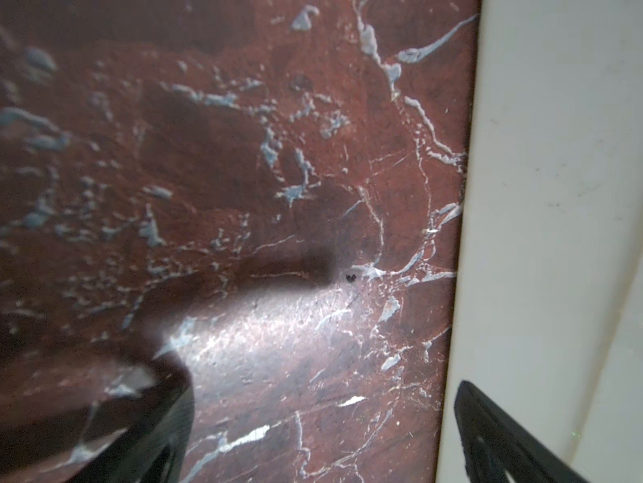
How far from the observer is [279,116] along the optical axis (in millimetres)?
87

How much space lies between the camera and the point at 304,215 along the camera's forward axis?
0.329ft

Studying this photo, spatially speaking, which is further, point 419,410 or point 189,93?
point 419,410

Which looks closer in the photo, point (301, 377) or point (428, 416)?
point (301, 377)

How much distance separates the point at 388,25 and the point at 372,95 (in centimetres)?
2.2

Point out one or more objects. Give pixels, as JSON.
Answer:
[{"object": "cream dispenser wall", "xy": [564, 168]}]

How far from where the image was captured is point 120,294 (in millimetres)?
80

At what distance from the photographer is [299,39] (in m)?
0.084

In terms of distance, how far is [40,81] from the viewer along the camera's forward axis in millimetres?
62

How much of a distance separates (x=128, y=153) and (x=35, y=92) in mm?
20

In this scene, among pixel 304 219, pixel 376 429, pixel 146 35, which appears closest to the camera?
pixel 146 35

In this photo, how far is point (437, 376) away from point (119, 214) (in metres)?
0.183

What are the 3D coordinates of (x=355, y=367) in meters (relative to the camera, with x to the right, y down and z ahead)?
(0.017, 0.058, 0.134)

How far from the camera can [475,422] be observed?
83 millimetres

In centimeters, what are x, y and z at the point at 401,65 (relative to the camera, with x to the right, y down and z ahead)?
(3.0, -6.3, 10.2)

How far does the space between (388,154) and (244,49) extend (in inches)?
2.43

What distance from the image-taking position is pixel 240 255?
93mm

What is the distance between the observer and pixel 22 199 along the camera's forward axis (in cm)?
6.5
